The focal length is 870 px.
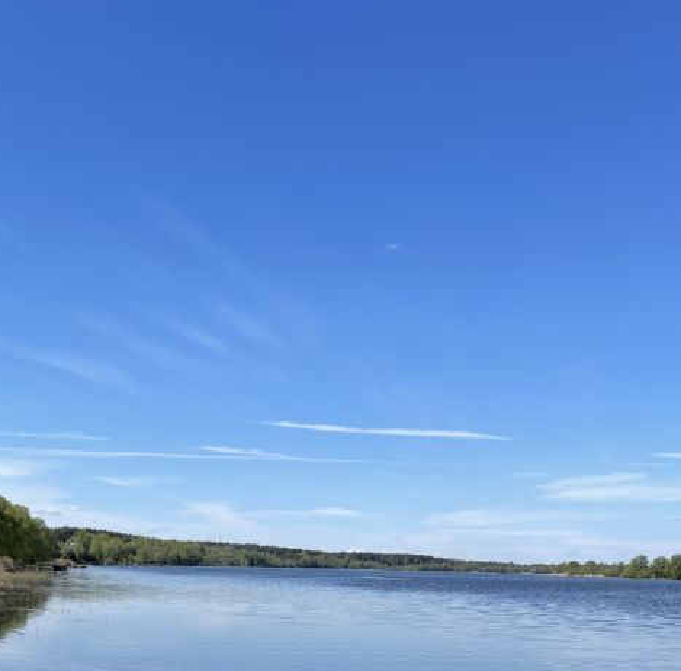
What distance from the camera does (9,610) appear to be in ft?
213

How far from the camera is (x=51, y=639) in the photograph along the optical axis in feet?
156

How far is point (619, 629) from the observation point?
229 ft

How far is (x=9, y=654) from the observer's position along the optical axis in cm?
4025

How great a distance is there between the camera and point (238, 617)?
68919mm
